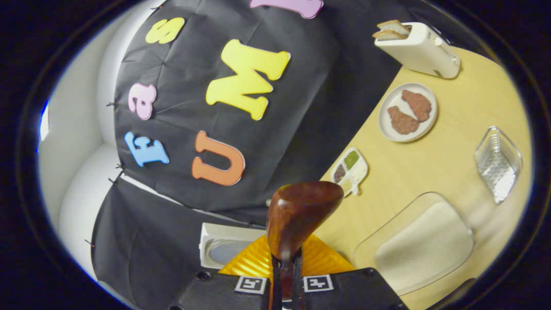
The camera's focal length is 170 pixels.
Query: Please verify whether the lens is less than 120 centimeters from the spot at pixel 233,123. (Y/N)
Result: Y.
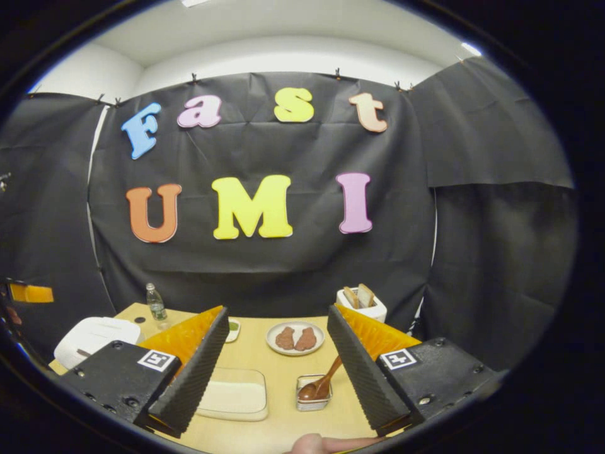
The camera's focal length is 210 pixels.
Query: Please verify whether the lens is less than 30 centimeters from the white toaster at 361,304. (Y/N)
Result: N.
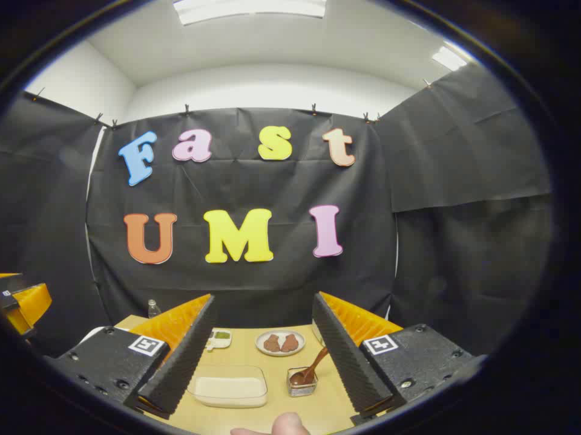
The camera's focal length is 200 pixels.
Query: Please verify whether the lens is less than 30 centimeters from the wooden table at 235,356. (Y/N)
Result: N.
